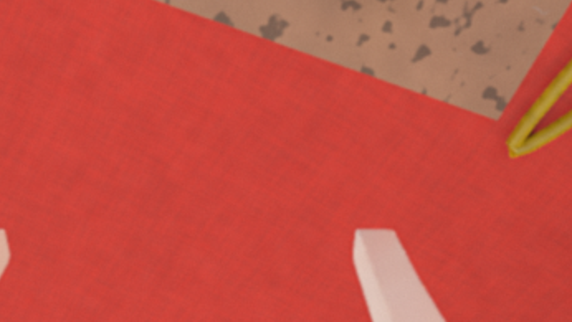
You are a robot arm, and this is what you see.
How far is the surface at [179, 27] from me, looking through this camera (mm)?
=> Depth: 242 millimeters.
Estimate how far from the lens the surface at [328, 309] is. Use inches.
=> It's about 12.9 inches away.
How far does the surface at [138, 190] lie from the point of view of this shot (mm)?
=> Maybe 278 millimeters.
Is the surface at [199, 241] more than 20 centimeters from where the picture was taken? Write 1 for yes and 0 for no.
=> 1
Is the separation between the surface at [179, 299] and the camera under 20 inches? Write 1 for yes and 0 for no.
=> 1
